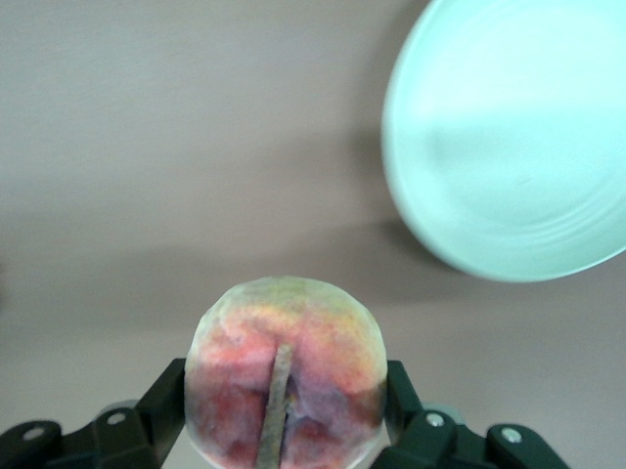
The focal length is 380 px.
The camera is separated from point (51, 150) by 26.6 cm.
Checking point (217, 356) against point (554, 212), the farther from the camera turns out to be point (554, 212).
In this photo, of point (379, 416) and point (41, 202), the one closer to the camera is point (379, 416).
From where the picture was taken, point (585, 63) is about 25.5 cm away.
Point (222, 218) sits 28.6 cm from the camera.
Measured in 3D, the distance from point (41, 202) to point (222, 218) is 13.3 cm.
